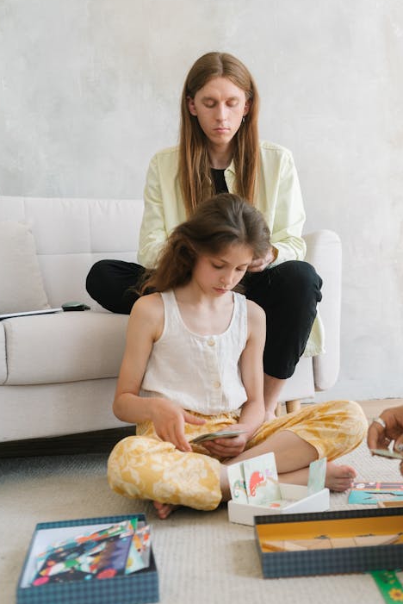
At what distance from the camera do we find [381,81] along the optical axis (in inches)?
118

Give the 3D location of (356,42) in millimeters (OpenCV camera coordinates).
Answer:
(650, -1083, 2964)

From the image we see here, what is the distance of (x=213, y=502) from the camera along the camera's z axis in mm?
1481

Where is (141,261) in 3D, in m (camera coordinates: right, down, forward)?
(-0.17, -0.12, 2.07)

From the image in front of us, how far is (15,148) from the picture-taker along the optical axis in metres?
2.81

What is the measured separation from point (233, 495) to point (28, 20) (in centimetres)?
213

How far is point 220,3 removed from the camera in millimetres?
2891

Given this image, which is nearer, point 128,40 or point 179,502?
point 179,502

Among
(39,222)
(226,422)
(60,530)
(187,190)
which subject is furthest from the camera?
(39,222)

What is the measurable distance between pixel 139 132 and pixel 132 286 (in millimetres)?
1076

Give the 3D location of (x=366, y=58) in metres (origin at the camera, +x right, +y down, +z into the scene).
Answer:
(0.69, -1.02, 2.98)

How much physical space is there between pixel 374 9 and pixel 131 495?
2365mm

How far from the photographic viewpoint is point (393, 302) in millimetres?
3054

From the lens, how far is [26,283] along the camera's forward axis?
2.36m

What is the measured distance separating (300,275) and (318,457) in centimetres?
52

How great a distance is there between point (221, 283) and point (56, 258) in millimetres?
1102

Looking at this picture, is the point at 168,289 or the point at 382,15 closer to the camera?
the point at 168,289

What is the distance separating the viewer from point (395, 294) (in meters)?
3.05

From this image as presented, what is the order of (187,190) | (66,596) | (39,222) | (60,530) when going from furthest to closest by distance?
(39,222) → (187,190) → (60,530) → (66,596)

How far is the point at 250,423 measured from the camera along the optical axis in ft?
5.60

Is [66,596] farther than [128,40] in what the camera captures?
No

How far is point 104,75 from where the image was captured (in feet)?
9.35

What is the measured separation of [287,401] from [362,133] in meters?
1.37
